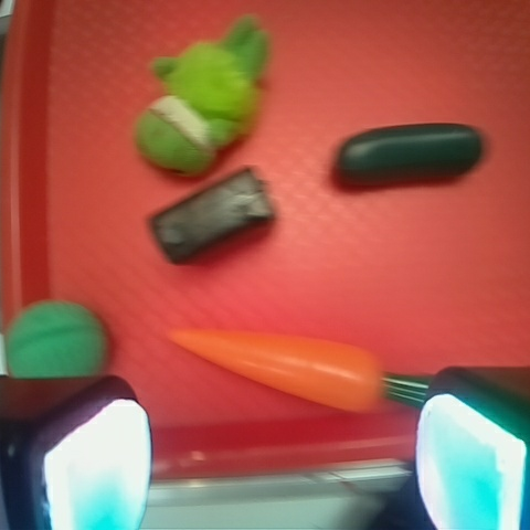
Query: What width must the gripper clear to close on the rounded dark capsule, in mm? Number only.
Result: 27
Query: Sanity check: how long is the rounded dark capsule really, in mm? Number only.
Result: 72
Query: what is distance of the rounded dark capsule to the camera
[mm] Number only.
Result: 168
